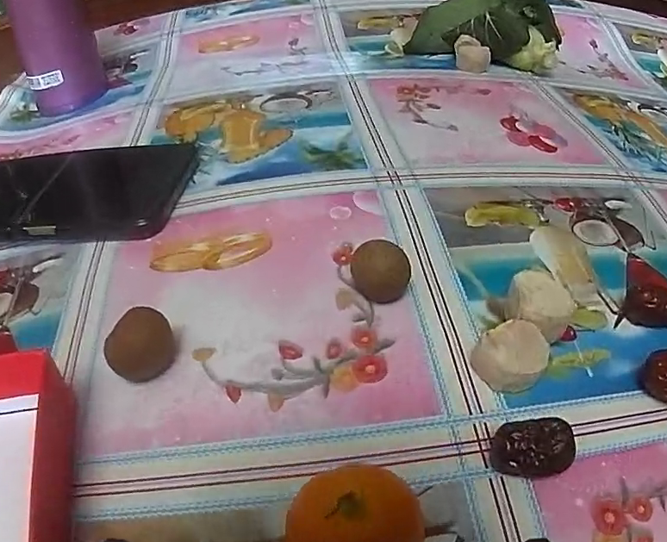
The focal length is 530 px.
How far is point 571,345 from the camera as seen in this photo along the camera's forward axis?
0.187 meters

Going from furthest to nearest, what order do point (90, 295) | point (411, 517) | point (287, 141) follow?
point (287, 141), point (90, 295), point (411, 517)

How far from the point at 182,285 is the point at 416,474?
12.4 cm

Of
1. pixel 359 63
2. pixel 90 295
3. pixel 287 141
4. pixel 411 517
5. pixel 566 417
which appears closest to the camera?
pixel 411 517

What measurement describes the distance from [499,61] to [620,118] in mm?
116

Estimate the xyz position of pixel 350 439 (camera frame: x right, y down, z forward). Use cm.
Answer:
(0.5, 5.3, 16.0)

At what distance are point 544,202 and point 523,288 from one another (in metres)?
0.088

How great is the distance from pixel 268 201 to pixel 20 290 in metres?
0.128

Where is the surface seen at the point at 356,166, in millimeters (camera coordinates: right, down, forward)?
(12, -56, 278)

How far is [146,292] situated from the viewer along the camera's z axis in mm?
214

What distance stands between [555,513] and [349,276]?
12.1 cm

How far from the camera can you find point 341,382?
177 mm

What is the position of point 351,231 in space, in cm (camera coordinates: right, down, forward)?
(0.8, -1.8, 23.6)

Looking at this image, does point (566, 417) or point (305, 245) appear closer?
point (566, 417)

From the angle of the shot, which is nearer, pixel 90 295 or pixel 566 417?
pixel 566 417

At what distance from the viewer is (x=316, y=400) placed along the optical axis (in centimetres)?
17.2

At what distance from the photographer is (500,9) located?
38.5 centimetres

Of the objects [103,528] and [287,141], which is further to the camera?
[287,141]

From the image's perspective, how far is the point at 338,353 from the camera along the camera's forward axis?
18.7 centimetres

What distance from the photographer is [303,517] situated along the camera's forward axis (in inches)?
4.59

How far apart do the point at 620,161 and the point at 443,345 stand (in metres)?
0.202

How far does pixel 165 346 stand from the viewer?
178 mm

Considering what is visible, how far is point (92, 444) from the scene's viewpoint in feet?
0.528
